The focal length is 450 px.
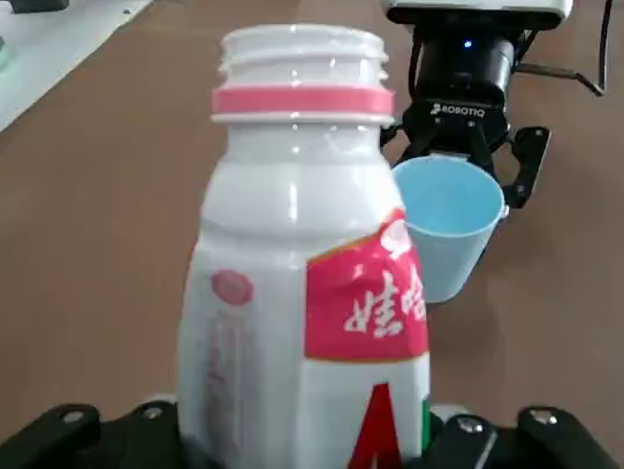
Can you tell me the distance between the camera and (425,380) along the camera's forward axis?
0.095m

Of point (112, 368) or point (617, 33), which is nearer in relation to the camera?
point (112, 368)

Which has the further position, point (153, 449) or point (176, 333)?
point (176, 333)

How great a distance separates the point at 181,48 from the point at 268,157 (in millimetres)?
636

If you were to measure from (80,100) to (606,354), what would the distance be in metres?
0.592

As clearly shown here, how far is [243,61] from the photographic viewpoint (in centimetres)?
9.0

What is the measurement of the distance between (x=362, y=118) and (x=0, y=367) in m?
0.317

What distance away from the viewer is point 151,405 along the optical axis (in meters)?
0.115

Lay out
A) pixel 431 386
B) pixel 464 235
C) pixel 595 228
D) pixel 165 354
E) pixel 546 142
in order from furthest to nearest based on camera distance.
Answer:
1. pixel 595 228
2. pixel 546 142
3. pixel 165 354
4. pixel 431 386
5. pixel 464 235

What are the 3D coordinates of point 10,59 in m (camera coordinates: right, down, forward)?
(-0.433, -0.253, 0.647)

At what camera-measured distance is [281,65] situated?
0.292 ft

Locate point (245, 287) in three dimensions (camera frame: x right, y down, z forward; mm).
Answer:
(-13, 10, 87)

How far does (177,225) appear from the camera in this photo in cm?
38.6

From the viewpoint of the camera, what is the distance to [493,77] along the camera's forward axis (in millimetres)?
330

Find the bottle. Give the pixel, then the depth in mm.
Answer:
(301, 286), 84 mm

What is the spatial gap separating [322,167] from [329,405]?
0.155ft

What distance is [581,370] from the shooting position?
0.920ft

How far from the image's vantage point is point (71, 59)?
2.076 ft
